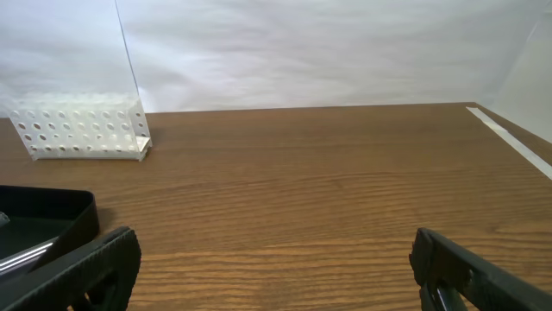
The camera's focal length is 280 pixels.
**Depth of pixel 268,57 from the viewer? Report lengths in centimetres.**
~57.2 centimeters

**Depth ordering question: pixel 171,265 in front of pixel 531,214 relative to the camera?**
yes

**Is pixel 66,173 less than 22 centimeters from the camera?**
no

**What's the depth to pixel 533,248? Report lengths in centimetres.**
~31.5 centimeters

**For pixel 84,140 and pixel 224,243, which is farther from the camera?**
pixel 84,140

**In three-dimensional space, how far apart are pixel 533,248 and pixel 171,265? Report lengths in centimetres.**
~40.0 centimeters

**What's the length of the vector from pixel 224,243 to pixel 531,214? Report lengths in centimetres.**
~39.1 centimeters

